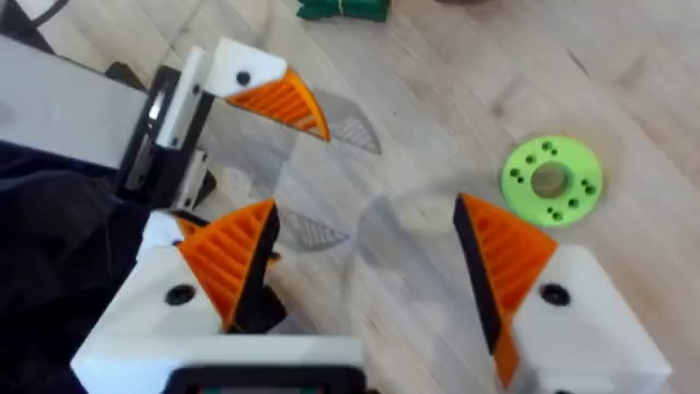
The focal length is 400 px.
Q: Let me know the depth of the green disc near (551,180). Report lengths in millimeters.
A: 398 mm
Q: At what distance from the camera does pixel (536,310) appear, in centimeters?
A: 12.3 cm
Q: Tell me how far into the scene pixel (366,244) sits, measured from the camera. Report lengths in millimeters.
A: 445 mm
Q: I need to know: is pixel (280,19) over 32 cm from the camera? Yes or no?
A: yes
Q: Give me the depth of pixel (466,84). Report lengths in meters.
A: 0.414 m
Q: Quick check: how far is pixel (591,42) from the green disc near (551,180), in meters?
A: 0.138 m
